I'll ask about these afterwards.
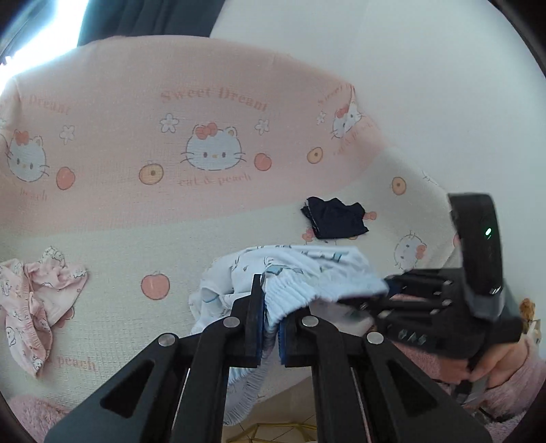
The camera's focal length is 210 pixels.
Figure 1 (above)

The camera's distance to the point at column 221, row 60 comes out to 45.2 cm.
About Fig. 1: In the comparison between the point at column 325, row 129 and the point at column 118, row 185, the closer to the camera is the point at column 118, row 185.
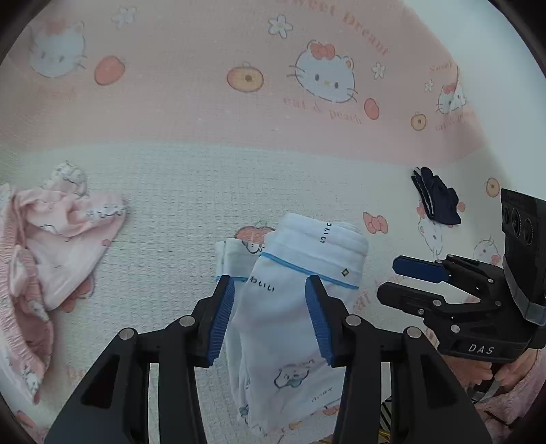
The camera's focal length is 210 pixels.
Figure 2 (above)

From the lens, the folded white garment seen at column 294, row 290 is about 13.5 cm away.
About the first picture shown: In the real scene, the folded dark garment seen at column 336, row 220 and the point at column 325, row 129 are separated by 39.8 cm, point to point.
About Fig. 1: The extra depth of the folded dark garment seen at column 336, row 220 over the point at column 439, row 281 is 43.4 cm.
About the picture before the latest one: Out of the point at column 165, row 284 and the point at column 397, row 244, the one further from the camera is the point at column 397, row 244.
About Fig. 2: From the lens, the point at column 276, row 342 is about 13.0 cm away.
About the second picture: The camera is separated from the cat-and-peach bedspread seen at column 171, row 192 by 20.9 cm.
